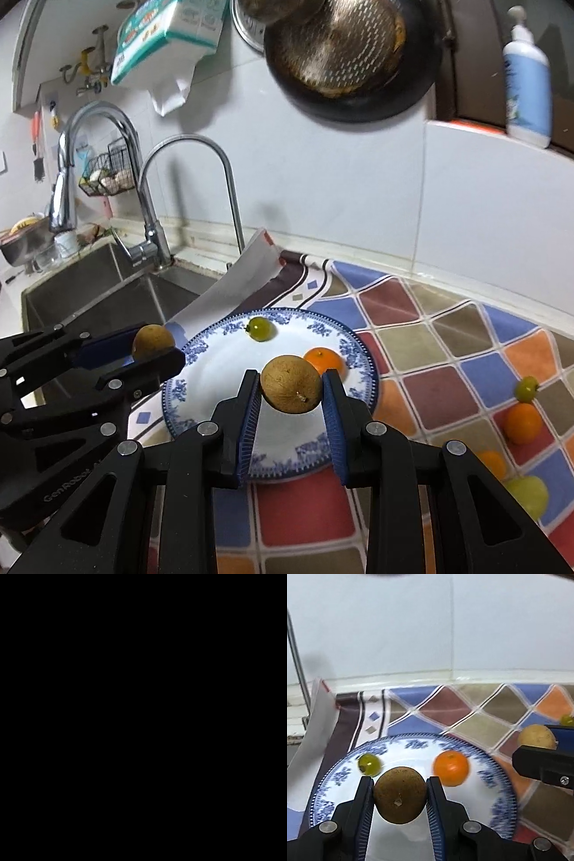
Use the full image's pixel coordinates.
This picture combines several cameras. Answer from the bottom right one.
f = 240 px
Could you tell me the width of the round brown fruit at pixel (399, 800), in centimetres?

About 2.4 centimetres across.

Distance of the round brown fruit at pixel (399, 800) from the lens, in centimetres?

9.8 centimetres, roughly.

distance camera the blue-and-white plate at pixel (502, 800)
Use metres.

About 0.213 metres from the camera.

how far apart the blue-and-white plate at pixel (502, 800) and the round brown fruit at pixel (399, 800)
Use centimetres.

My estimate is 16.2 centimetres.

